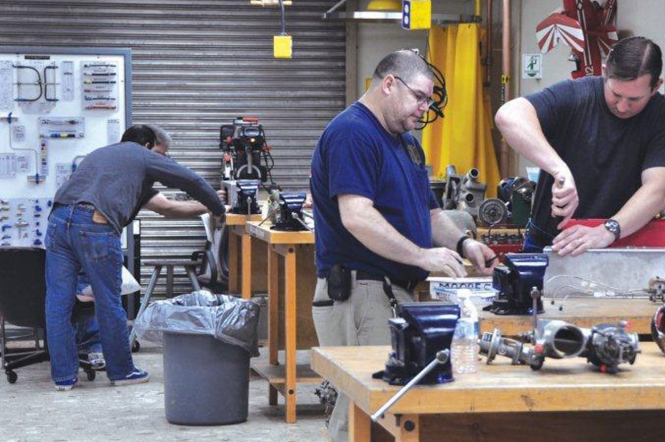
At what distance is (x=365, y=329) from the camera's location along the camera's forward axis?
427cm

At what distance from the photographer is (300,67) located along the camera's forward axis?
11.3 metres

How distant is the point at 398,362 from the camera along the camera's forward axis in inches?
99.9

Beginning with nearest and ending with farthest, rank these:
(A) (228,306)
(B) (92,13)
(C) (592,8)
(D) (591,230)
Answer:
(D) (591,230), (A) (228,306), (C) (592,8), (B) (92,13)

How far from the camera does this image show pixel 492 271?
423 cm

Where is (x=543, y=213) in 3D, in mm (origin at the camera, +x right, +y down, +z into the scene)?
(695, -23, 4374)

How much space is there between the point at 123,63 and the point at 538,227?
220 inches

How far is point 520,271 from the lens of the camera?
335 cm

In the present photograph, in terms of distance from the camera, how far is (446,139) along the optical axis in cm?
1027

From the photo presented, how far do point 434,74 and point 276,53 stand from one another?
10.9ft

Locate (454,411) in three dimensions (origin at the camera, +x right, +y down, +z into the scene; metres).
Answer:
(0.23, 0.36, 2.50)

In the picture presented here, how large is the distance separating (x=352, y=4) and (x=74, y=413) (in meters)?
5.45

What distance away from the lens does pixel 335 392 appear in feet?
16.8

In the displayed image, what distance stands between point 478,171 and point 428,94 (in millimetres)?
5080

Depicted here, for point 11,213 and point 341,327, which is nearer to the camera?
point 341,327

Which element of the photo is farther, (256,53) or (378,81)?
(256,53)

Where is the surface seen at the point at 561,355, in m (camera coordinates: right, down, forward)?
(0.47, 0.27, 2.71)

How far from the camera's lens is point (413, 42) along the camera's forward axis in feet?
37.1

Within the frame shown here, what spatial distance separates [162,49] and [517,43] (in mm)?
3011

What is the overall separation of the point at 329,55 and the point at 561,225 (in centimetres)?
763

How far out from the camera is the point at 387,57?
14.2 ft

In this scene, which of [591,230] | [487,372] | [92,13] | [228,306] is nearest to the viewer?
[487,372]
